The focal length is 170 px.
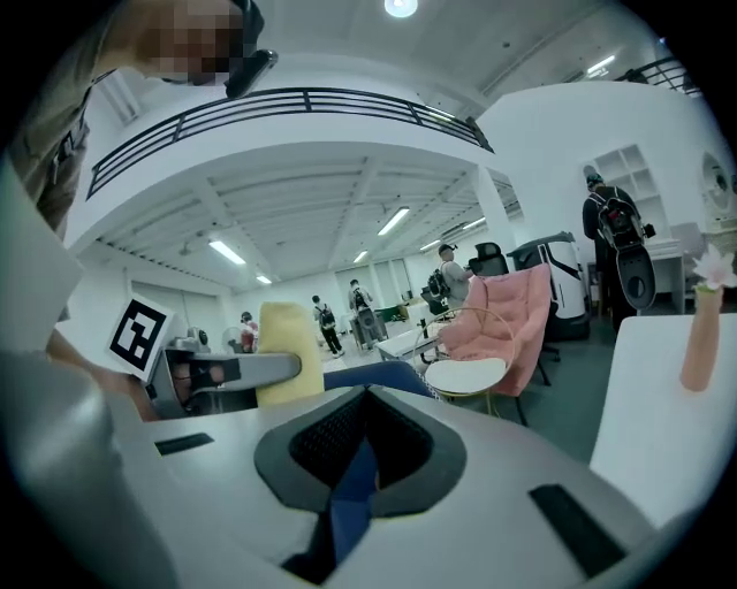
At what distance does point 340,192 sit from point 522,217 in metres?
5.242

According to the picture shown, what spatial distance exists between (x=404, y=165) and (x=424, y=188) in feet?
2.949

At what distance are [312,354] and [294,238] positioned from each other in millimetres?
3824

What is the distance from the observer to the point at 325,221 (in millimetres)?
3167

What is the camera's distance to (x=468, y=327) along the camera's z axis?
114.4cm

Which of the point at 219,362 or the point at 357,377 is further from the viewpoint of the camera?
the point at 357,377

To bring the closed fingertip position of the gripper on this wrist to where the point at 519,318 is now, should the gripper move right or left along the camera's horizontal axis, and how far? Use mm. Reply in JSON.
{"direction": "right", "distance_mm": 1030}

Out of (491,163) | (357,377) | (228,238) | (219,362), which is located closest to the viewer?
(219,362)

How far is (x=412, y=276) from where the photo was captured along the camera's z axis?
564.0cm

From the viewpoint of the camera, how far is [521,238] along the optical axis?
4.094 metres

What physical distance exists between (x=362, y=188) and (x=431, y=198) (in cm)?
188.9

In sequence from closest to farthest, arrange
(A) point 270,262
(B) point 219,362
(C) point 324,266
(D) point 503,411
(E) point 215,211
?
(B) point 219,362 → (D) point 503,411 → (E) point 215,211 → (A) point 270,262 → (C) point 324,266

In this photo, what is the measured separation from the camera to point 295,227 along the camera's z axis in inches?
117.95

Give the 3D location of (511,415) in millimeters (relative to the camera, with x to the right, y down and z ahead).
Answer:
(918, 762, 787)

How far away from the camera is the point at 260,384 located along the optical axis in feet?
0.431

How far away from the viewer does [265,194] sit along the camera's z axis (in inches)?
74.55

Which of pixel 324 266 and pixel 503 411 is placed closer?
pixel 503 411

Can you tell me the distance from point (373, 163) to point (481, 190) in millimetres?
1591

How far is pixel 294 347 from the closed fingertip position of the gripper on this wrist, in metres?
0.092

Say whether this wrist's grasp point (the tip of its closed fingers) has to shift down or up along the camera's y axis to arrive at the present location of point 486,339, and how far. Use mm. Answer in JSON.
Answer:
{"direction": "down", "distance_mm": 252}

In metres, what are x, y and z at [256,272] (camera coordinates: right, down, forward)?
(-3.071, -0.686, 4.259)

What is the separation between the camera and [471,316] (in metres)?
1.197

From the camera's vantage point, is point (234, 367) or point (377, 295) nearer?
point (234, 367)

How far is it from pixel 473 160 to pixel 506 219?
37.45 inches

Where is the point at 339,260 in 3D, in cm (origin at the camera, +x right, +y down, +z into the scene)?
(-88.9, -111.3, 518.3)

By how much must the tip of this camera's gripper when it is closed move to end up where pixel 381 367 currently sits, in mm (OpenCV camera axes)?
(37, 104, 262)

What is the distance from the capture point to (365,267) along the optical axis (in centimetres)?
570.2
